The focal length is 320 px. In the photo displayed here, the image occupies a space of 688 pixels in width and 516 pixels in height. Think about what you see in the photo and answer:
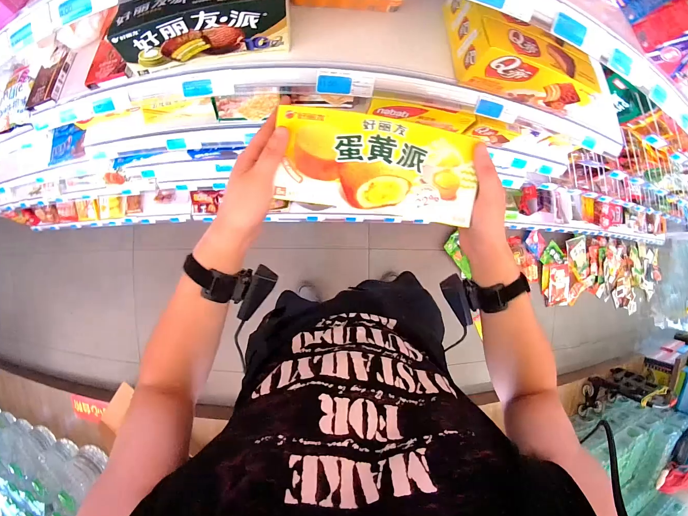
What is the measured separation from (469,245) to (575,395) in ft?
7.07

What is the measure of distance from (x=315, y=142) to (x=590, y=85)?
427 millimetres

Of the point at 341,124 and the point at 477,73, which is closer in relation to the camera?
the point at 341,124

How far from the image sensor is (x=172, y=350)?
0.32 meters

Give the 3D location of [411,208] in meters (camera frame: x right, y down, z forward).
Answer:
(0.075, -0.055, 0.343)

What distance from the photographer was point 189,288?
0.33 m

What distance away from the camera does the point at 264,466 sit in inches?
8.03

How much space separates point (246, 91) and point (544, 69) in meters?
0.48

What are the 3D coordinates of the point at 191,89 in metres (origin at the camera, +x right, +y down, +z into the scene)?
(-0.220, -0.248, 0.375)

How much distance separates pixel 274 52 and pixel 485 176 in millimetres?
323

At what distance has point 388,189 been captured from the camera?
337mm

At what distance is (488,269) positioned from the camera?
0.36 m

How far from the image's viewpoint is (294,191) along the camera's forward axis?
1.111ft

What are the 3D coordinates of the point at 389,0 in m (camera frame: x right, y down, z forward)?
(0.072, -0.399, 0.366)

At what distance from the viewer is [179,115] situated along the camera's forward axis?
0.54m

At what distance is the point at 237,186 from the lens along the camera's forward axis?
32.0cm

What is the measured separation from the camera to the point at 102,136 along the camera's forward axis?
0.52m

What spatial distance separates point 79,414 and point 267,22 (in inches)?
79.46

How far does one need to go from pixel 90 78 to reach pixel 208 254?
1.263ft
